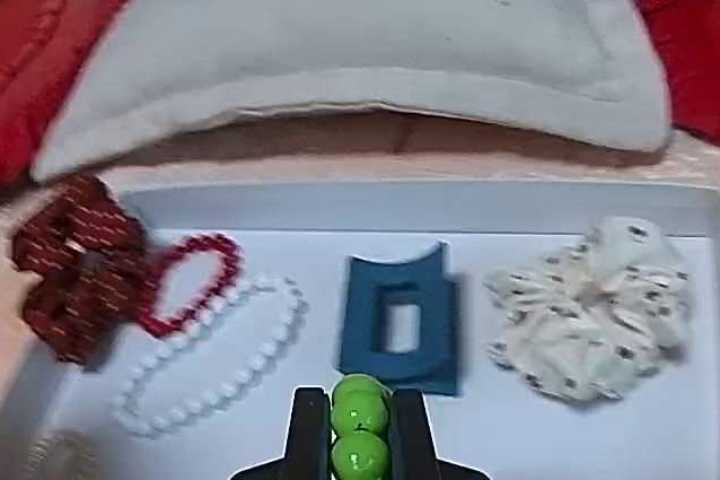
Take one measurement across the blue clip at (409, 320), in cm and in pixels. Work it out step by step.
Actual size ~ 5.0 cm
Endpoints: (342, 320), (456, 320)
Size in pixels = 456 - 342 = 114 px
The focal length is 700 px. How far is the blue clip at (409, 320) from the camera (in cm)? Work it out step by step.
Depth = focal length * actual size / size in pixels = 700 * 5.0 / 114 = 30.7 cm
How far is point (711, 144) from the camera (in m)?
0.355
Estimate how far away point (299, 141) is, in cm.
45.4
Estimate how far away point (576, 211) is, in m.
0.327
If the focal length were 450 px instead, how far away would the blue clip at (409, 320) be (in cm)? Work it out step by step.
Depth = focal length * actual size / size in pixels = 450 * 5.0 / 114 = 19.7 cm
